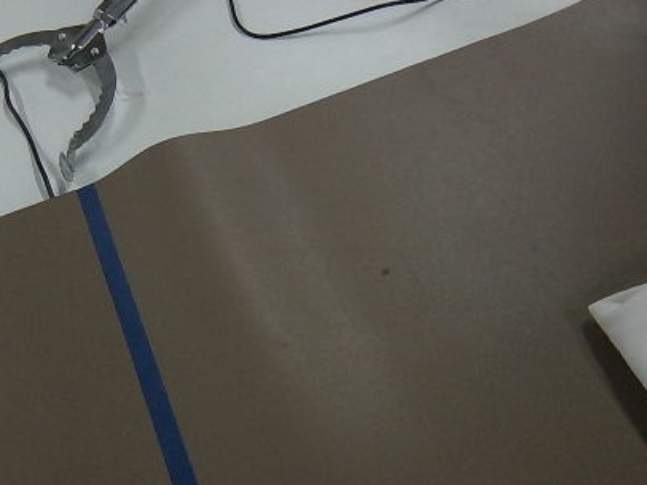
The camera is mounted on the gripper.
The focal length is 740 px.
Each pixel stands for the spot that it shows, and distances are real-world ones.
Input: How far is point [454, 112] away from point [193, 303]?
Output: Roughly 17.6 cm.
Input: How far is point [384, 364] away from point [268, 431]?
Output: Roughly 5.9 cm.
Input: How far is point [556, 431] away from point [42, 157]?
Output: Roughly 40.9 cm.
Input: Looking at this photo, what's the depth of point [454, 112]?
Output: Roughly 40.9 cm.
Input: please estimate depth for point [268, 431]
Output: Roughly 31.2 cm.
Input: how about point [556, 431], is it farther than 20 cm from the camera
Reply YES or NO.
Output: YES.
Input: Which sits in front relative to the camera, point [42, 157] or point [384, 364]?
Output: Point [384, 364].
